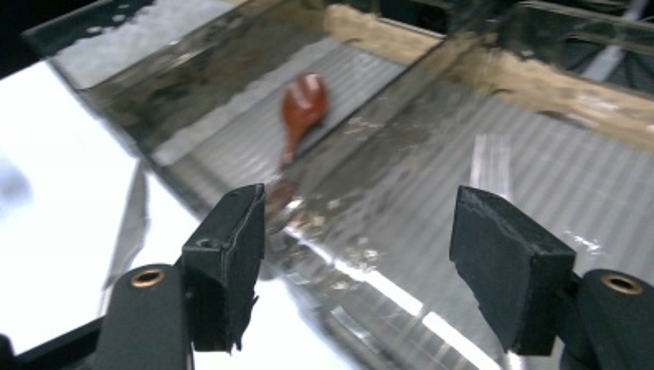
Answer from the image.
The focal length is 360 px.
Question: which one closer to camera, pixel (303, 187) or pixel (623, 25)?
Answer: pixel (303, 187)

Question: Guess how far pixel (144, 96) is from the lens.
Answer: 28.8 cm

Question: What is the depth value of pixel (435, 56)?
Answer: 23.8 cm

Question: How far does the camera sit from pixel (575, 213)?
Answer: 22.7 cm

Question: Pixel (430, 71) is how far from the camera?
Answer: 24.0 cm

